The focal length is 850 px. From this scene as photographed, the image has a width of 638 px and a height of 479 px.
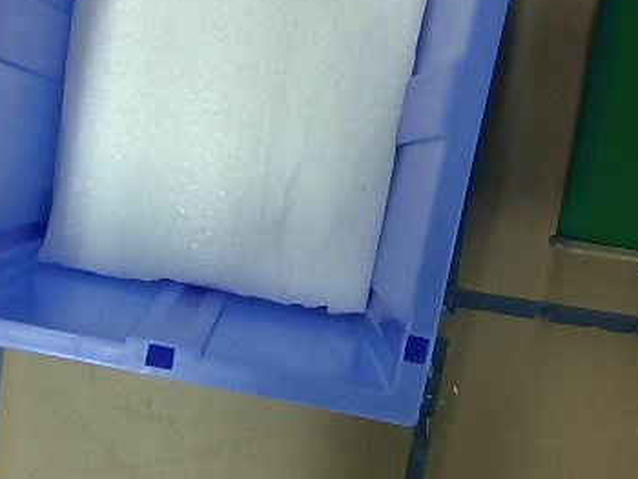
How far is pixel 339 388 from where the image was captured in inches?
12.75

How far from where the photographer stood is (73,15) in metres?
0.41

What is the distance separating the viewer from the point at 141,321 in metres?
0.35

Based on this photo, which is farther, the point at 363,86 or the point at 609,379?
the point at 609,379

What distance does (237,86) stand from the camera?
1.359ft

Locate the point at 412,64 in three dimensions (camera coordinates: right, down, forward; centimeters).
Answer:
(4.5, -8.5, 41.8)

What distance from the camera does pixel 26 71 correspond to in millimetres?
365

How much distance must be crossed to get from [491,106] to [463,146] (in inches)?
5.77

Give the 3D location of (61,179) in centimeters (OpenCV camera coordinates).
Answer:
(-12.9, -3.0, 41.4)

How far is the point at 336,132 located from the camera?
0.42 metres

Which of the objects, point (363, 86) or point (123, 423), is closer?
point (363, 86)

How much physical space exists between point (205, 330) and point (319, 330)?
70 millimetres

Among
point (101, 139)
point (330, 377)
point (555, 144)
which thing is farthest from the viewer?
point (555, 144)

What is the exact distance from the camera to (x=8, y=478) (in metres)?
0.46

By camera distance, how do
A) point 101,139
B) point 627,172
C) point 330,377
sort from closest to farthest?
1. point 330,377
2. point 627,172
3. point 101,139

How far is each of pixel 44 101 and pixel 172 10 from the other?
0.08m

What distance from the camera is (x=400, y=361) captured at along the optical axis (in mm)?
324

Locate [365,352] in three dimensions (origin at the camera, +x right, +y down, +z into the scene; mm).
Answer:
(20, 50, 379)

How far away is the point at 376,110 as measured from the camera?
419mm

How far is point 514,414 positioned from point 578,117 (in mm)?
168

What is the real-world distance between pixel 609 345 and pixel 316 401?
214 millimetres

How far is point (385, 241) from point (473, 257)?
7.2 centimetres

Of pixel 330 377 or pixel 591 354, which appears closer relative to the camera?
pixel 330 377
